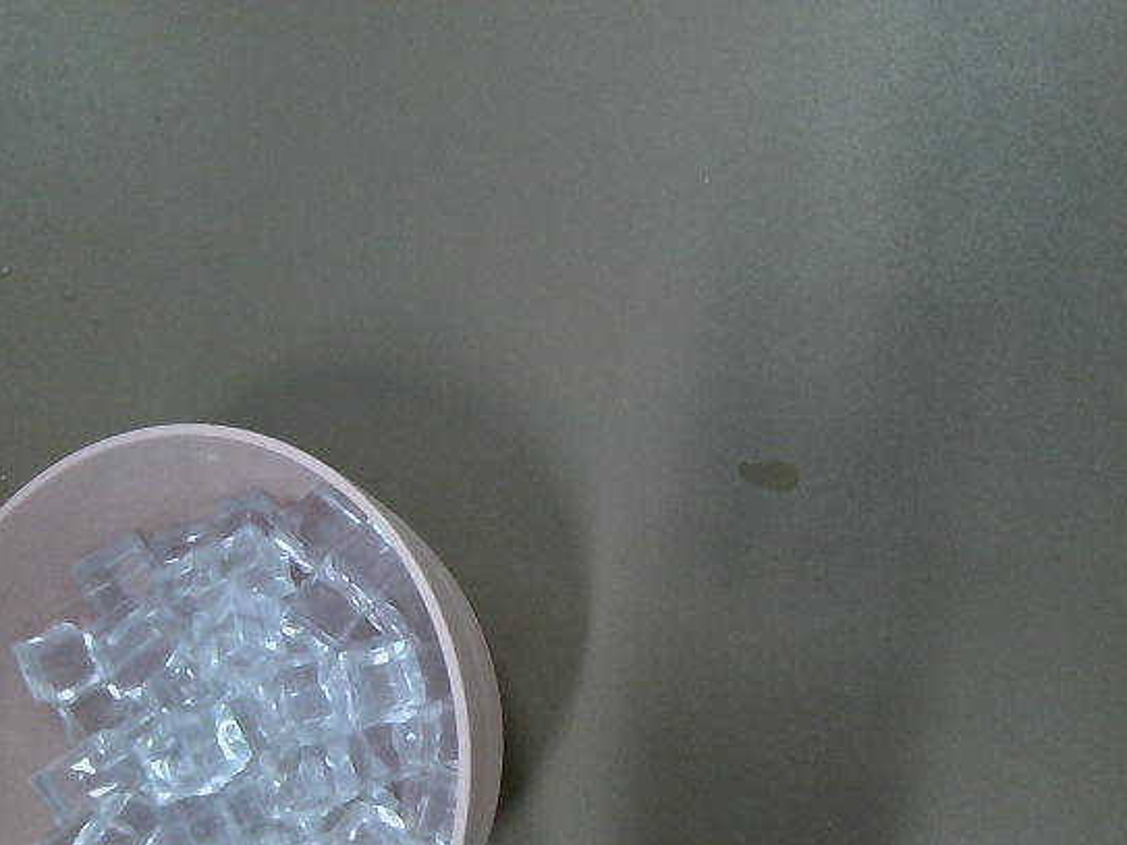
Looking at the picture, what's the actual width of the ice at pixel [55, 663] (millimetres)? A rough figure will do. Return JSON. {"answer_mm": 23}
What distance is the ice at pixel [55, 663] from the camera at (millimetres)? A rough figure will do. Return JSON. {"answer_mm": 338}
